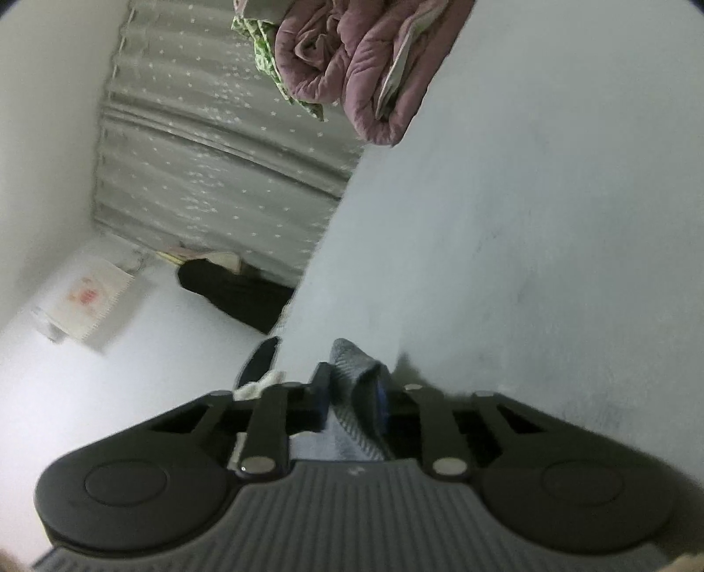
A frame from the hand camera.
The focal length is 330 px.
**Which is nearer to us in this shot, the point at column 551, row 427 or the point at column 315, row 343? Return JSON.**
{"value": "point at column 551, row 427"}

**is the point at column 193, row 276 further away than 4 m from cam
Return JSON.**
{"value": false}

**Depth estimate for the point at column 118, row 211, please. (in metres) Return JSON.**
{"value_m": 2.29}

**How far from the camera would you say the point at column 573, row 185 is in metres? Return JSON.**
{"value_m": 0.10}

**For the log: distance between the point at column 293, row 278 and the point at column 315, row 343 in metres? Return JSON.**
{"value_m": 2.15}

